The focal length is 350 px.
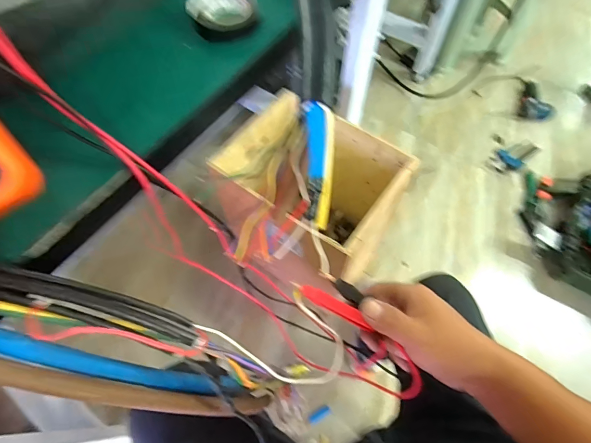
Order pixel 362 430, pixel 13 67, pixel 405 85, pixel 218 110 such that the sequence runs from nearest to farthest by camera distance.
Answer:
pixel 13 67 < pixel 218 110 < pixel 362 430 < pixel 405 85

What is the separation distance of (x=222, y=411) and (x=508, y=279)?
114.6cm

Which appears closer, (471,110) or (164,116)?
(164,116)

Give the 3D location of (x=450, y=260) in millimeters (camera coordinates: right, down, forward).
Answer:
(525, 133, 1203)

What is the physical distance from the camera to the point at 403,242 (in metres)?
1.192

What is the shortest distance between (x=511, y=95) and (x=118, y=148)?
187.0 centimetres

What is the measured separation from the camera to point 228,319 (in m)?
1.045

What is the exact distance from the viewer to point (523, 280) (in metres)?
1.179

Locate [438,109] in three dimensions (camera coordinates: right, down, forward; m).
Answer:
(0.622, -0.488, 1.548)

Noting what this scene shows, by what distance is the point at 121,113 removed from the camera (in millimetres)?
336

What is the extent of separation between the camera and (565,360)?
109.3cm

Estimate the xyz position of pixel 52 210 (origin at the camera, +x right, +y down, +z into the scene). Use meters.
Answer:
(-0.202, -0.009, 0.295)

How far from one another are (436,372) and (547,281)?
3.568 ft

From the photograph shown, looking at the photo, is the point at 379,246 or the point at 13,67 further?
the point at 379,246

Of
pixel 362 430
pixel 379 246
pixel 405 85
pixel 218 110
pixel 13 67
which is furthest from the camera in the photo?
pixel 405 85

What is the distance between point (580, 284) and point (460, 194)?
0.450 meters

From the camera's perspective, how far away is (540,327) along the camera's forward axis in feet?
3.707

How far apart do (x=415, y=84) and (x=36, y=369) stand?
5.586 feet

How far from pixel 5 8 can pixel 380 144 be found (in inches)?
26.22

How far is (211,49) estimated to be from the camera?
0.389m

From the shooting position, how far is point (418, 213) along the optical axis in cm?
125.3

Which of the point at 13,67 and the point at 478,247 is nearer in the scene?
the point at 13,67

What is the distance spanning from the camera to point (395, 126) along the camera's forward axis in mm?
1566
